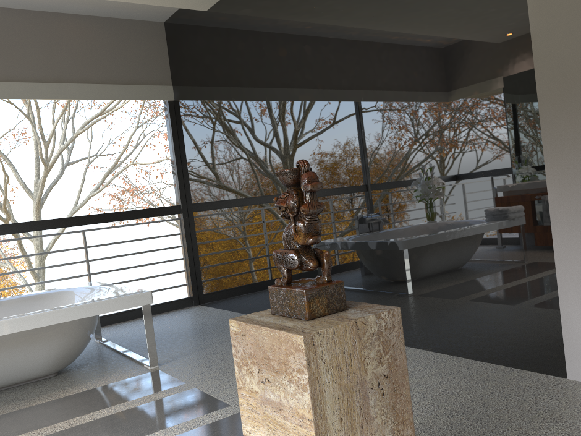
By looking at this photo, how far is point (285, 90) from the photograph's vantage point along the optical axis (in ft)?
13.5

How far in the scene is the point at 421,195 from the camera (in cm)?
315

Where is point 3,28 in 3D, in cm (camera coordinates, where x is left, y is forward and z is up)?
(255, 489, 169)

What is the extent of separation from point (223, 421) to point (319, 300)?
1.52 m

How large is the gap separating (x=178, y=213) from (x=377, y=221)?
2.88m

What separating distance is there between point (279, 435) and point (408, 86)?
2.36 m

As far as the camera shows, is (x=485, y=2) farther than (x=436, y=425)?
Yes

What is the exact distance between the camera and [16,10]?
4.96 metres

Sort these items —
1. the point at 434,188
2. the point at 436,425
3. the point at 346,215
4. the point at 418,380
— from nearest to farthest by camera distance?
the point at 436,425
the point at 418,380
the point at 434,188
the point at 346,215

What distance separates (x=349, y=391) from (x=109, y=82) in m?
4.92

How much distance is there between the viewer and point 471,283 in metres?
2.94

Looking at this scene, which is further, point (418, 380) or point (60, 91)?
point (60, 91)

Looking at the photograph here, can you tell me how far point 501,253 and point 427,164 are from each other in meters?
0.65

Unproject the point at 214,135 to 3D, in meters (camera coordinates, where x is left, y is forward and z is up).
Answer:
(0.71, 5.12, 0.77)

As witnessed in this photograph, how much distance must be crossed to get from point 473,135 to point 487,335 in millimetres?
1054

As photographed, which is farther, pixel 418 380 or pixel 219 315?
pixel 219 315

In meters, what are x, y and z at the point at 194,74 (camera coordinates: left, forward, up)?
(0.93, 5.32, 1.39)

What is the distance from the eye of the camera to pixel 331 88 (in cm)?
369

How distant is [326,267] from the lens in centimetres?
133

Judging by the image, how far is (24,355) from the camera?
3.41 m

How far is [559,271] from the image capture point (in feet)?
8.29

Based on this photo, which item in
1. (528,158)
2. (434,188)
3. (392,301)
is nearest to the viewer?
(528,158)

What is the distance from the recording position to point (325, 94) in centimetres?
375
